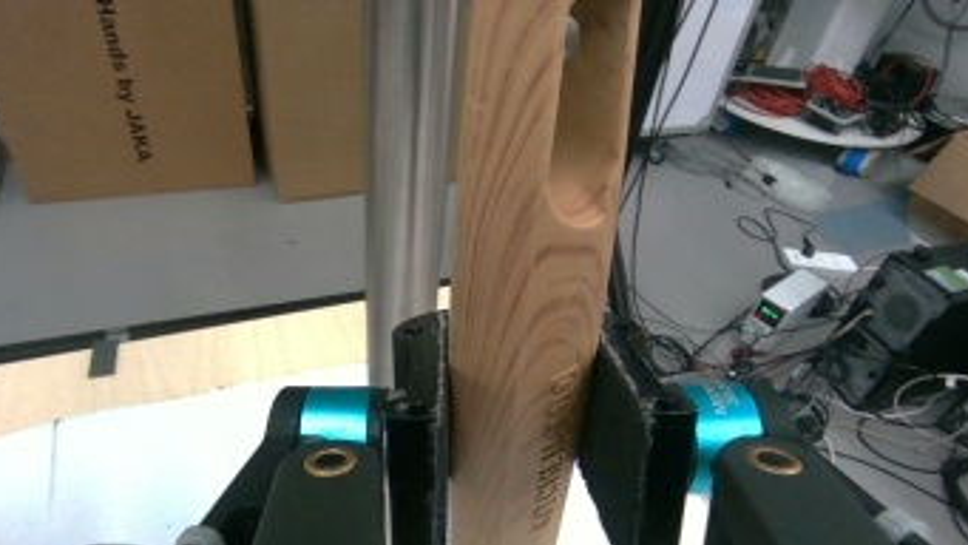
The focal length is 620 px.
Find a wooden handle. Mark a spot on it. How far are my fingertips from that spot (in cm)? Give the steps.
Where the fingertips would meet: pixel (496, 376), depth ≈ 11.2 cm
Wooden handle: pixel (546, 97), depth ≈ 7.2 cm
Forward = object depth − fingertip depth = 7.2 − 11.2 = -4.0 cm
Right of the fingertips ≈ 0.3 cm
Down from the fingertips ≈ -3.5 cm
Total distance = √(forward² + right² + down²) = √((-4.0)² + 0.3² + (-3.5)²) = 5.3 cm
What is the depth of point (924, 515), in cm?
128.7
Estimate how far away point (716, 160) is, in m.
2.37
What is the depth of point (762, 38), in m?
2.52
